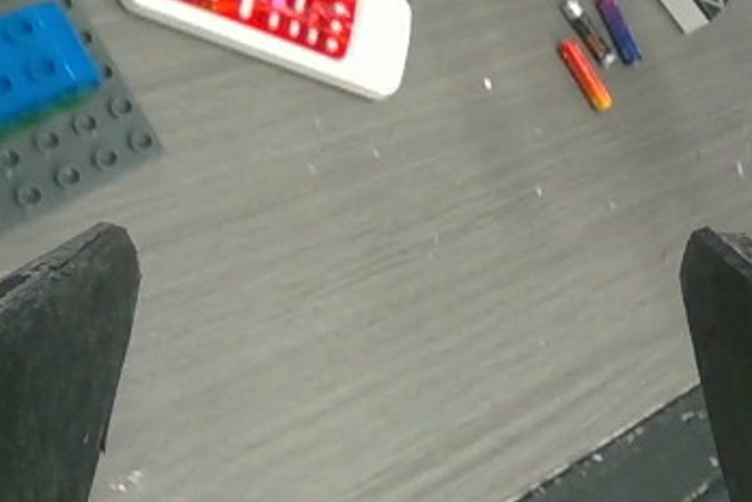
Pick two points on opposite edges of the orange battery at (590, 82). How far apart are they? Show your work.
Physical span: about 4.5 cm
Edges: (565, 41), (606, 108)
Span in the image = sqrt((606 - 565)^2 + (108 - 41)^2) = 79 px
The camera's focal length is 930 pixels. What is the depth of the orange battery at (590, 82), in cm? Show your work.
Depth = focal length * physical span / span in the image = 930 * 4.5 / 79 = 53.0 cm
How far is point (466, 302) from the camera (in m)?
0.445
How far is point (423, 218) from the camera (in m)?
0.446
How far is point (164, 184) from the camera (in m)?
0.386
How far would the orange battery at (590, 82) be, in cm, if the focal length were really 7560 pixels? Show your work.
Depth = focal length * physical span / span in the image = 7560 * 4.5 / 79 = 430.6 cm
